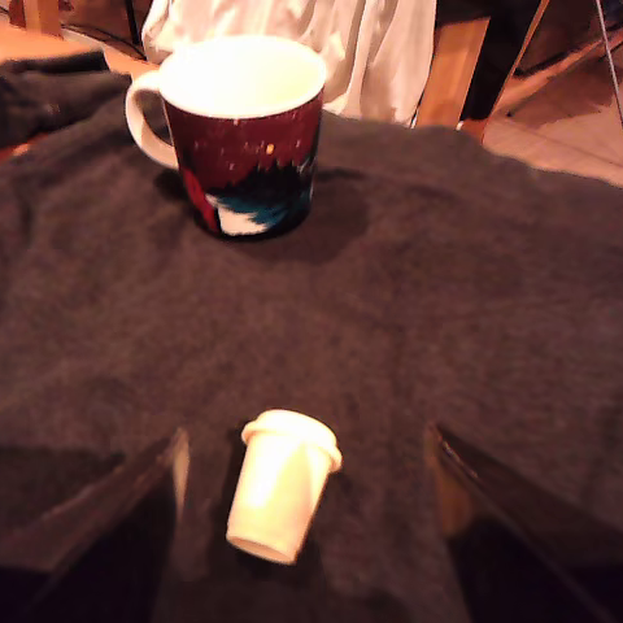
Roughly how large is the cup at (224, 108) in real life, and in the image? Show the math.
Actual span ≈ 10.3 cm
Endpoints: (213, 231), (231, 37)
Span in pixels = √((231 − 213)² + (231 − 37)²) = 195 px
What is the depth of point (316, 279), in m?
0.294
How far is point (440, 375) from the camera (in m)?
0.254
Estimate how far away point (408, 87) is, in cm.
51.5
